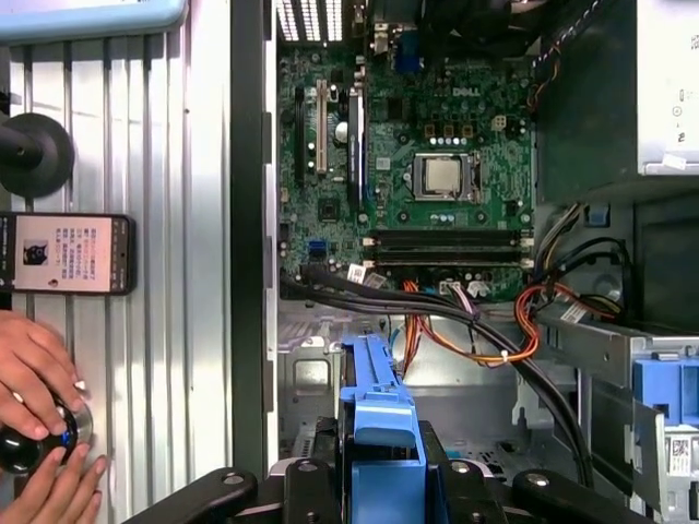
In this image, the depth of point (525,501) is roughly 10.1 cm.
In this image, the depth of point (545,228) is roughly 42.7 cm.
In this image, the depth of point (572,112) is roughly 35.6 cm.
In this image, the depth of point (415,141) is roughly 41.4 cm.
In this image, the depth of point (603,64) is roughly 31.2 cm.
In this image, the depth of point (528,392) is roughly 37.3 cm.
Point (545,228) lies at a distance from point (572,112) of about 11.5 cm.
